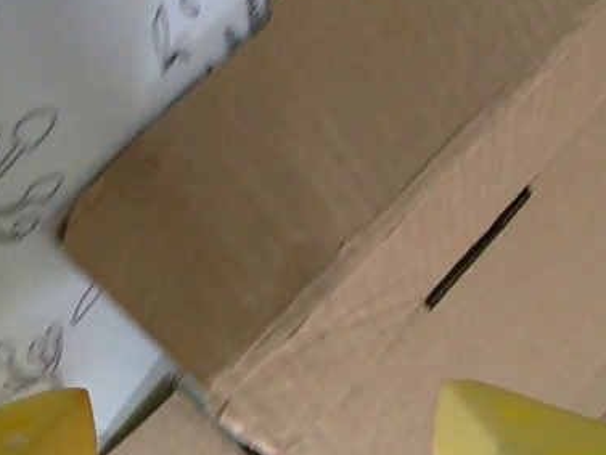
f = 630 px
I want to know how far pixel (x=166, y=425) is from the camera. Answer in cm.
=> 12.0
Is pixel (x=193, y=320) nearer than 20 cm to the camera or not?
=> Yes.
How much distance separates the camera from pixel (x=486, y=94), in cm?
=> 11.4
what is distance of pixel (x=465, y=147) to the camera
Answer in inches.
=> 4.5
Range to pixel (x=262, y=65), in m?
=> 0.095
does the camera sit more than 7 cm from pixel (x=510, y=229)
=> Yes.
